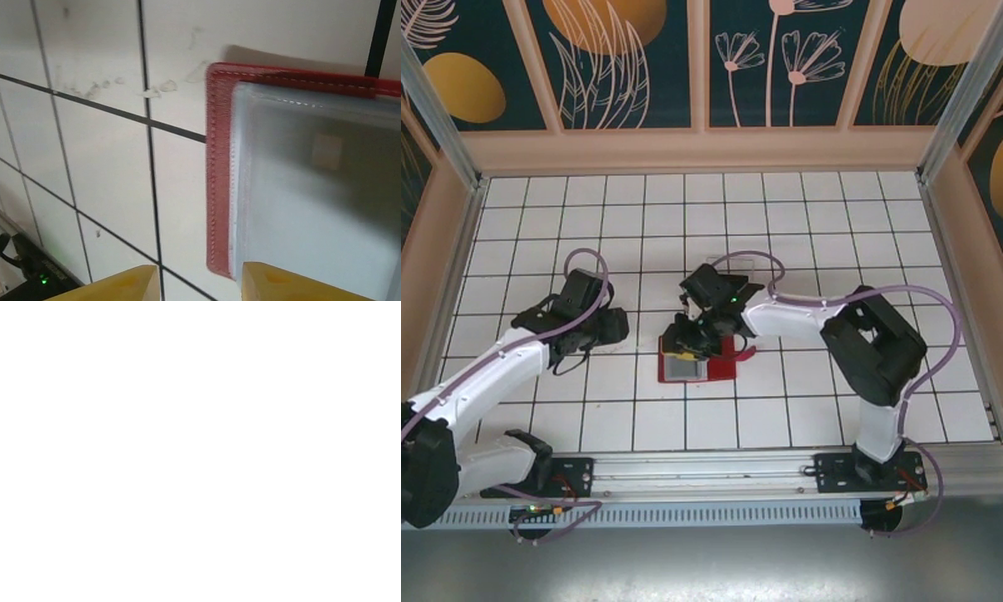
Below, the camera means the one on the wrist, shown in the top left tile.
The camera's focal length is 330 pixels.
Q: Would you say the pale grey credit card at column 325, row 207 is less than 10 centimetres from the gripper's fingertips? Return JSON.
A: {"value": true}
